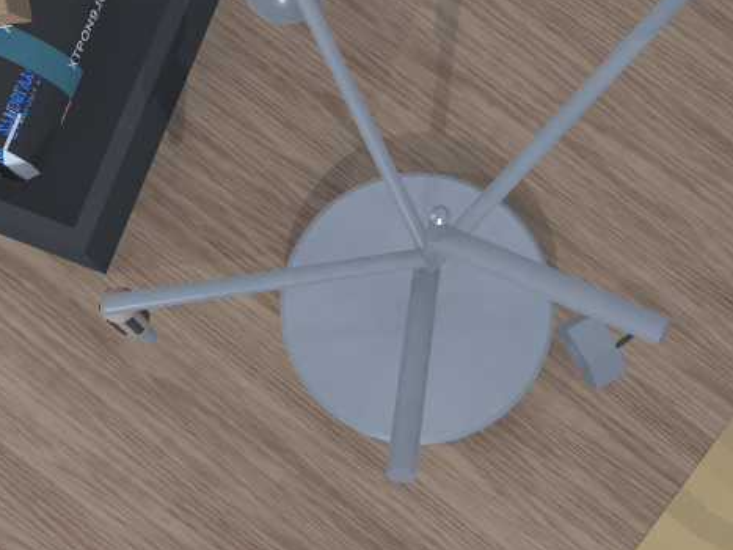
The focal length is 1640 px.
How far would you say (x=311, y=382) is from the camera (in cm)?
92.5

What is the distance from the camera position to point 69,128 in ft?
3.148

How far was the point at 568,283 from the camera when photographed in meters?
0.690

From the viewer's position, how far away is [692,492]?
5.933ft

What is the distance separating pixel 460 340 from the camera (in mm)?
930

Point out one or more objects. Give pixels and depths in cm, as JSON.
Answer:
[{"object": "jar", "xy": [24, 66], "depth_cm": 88.5}, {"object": "nut", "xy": [592, 351], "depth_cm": 75.8}]

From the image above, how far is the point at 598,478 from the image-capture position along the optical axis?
3.056ft

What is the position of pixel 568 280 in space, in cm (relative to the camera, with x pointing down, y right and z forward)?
(0.2, 8.6, 69.1)

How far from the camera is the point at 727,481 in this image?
5.940 ft

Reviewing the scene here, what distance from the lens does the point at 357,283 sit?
0.934 meters
